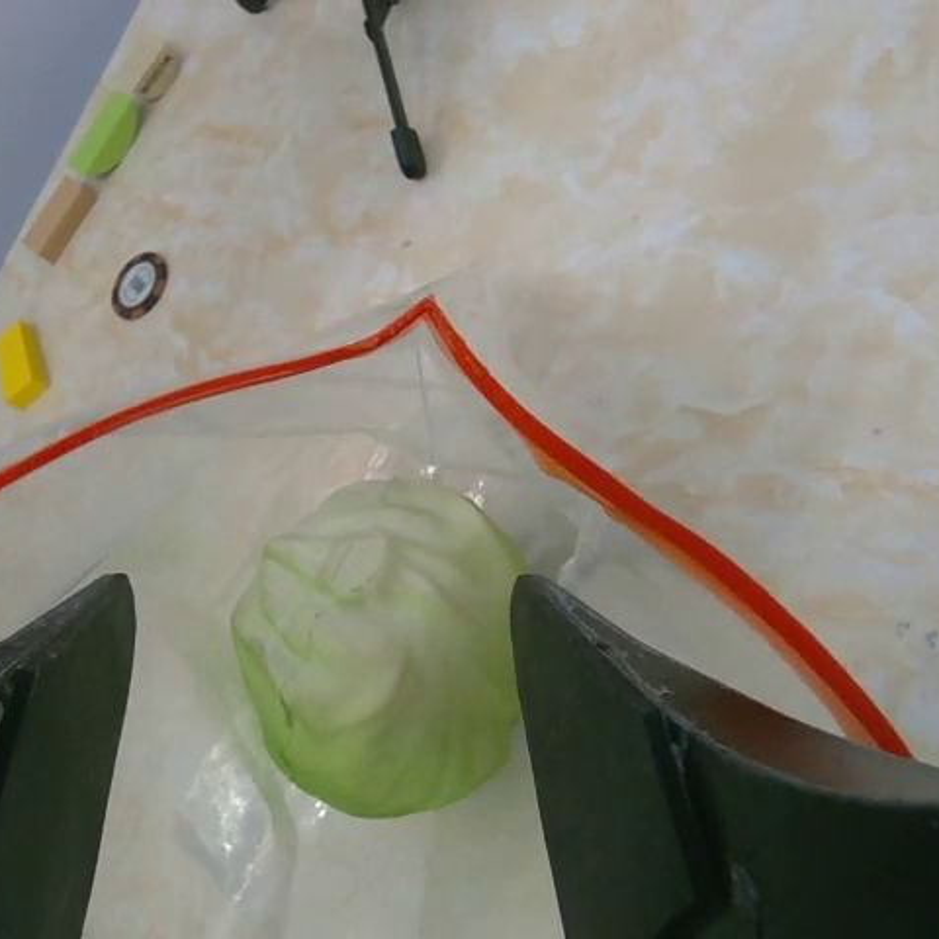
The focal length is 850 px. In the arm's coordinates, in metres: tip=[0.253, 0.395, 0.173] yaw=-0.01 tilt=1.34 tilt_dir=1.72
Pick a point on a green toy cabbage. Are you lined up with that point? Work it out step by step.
Green toy cabbage: pixel (372, 607)
Going straight down, the gripper lands at: (595, 709)
Offset right in the image ≈ -0.028 m
Offset up in the image ≈ 0.017 m
Image right, in the arm's axes = (cos(yaw), sin(yaw)) = (cos(-0.01), sin(-0.01)) = (1.000, -0.010)
Image up, in the arm's axes = (-sin(yaw), cos(yaw)) = (0.010, 1.000)
Move = offset right × image right + offset up × image up = -0.028 × (1.000, -0.010) + 0.017 × (0.010, 1.000) = (-0.028, 0.017) m
Target = tip + move = (0.253, 0.395) + (-0.028, 0.017) = (0.225, 0.412) m
Length of the move = √((-0.028)² + 0.017²) = 0.033 m
Lined up (within 0.02 m)? 0.033 ≥ 0.02, so no
